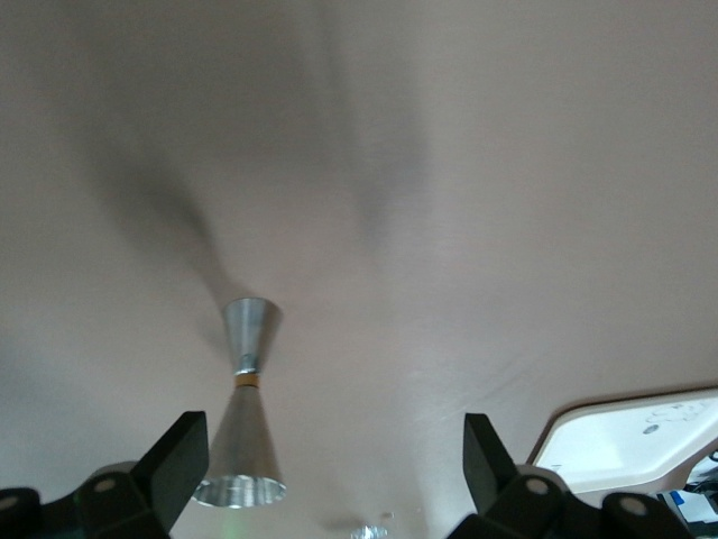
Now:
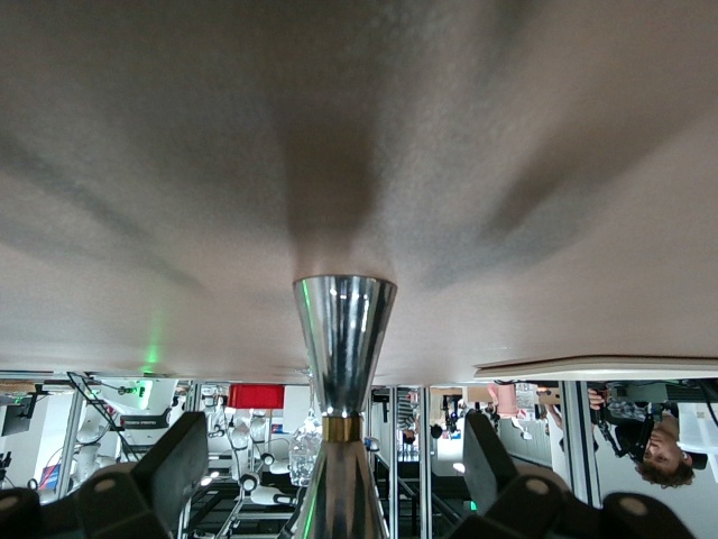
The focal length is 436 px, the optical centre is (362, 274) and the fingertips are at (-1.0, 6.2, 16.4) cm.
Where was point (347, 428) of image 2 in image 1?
[247, 378]
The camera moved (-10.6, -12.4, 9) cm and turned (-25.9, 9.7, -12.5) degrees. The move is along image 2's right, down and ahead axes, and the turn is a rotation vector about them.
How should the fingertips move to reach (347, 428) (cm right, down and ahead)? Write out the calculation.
In image 1: (247, 378)
Lens distortion: small
Without the rotation = (247, 378) rotated by (25.9, -9.7, 12.5) degrees = (162, 140)
Parallax in y = 140 − 428 = -288 px
Pixels from centre = 140 − 274 = -134 px
Depth = (focal length × move down − pixels from centre × move ahead) ÷ parallax = (436 × (-12.4) − (-134) × 9) ÷ (-288) = (-5406.4 − (-1206)) ÷ (-288) = -4200.4 ÷ (-288) = 14.6 cm
Right of the camera = (x − centre x) × depth ÷ focal length = (347 − 362) × 14.6 ÷ 436 = -0.5 cm
Down from the camera = (y − centre y) × depth ÷ focal length = (428 − 274) × 14.6 ÷ 436 = 5.2 cm
From the fingertips = (right, down, depth) − fingertips = (-0.5, 5.2, 14.6) − (-1.0, 6.2, 16.4) = (0.5, -1.0, -1.8) cm
Is that point where the fingertips would close? maybe
